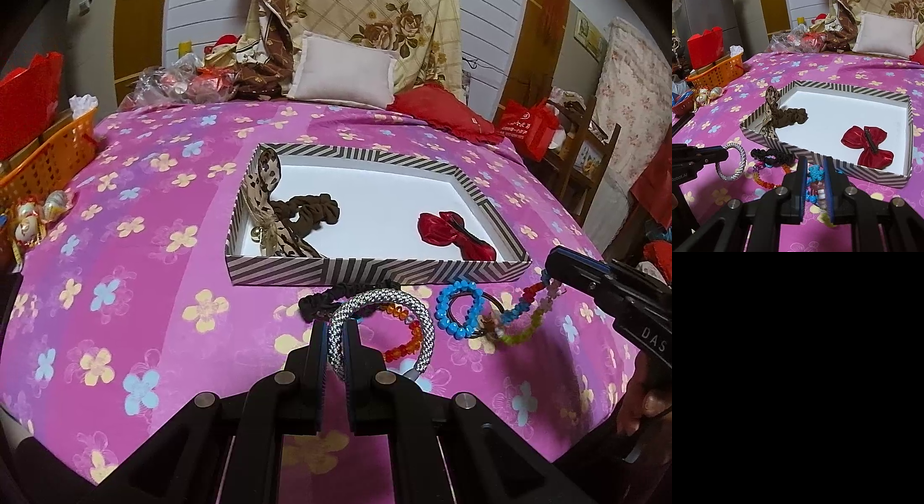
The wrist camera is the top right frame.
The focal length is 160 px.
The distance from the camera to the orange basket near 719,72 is 650 mm.
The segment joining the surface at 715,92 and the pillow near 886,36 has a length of 980 mm.
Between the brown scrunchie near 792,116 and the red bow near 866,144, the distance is 172 mm.
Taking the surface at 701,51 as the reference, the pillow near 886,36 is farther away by 153 mm.
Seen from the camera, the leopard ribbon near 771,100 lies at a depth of 351 mm.
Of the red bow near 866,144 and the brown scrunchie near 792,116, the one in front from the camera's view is the red bow.
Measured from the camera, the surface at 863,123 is 299 mm away.
